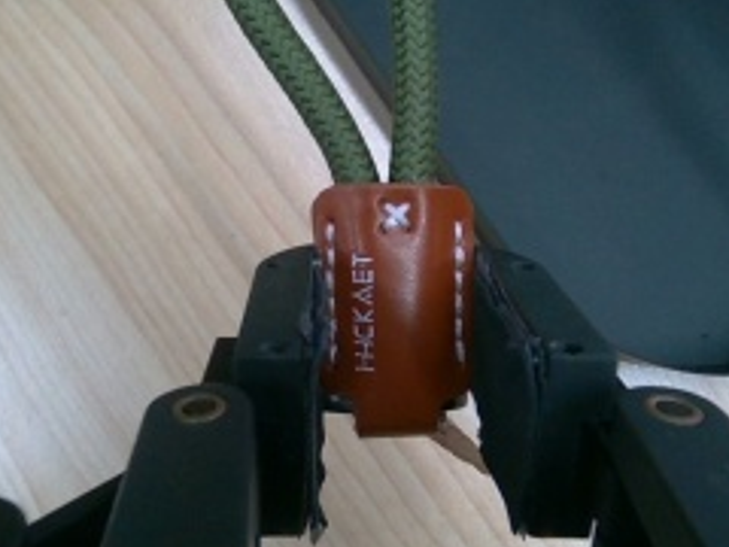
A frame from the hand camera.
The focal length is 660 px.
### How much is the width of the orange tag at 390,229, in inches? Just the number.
0.7

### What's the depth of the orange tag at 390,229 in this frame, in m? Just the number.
0.083

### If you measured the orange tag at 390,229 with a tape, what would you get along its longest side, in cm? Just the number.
3.2

